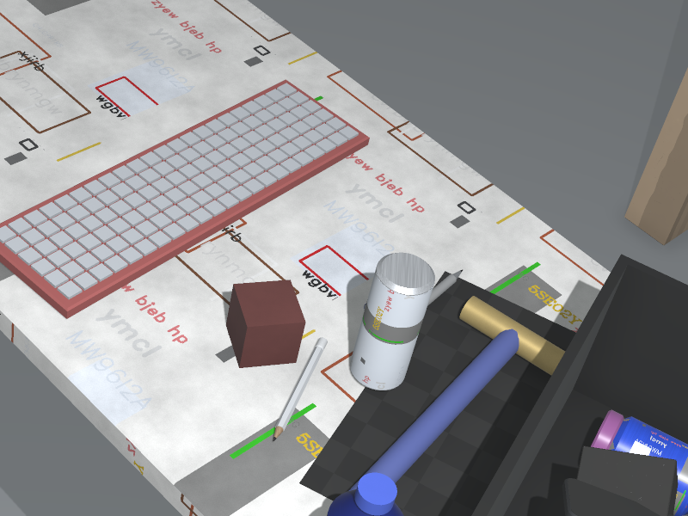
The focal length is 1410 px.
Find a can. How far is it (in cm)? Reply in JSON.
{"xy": [391, 321], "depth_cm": 124.2}
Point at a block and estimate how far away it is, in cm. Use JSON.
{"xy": [265, 323], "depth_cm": 126.8}
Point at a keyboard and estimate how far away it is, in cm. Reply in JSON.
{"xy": [172, 196], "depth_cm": 142.8}
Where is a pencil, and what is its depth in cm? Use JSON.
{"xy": [299, 387], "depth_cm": 128.3}
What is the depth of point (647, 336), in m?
1.275
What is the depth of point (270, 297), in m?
1.294
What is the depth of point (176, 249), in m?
1.382
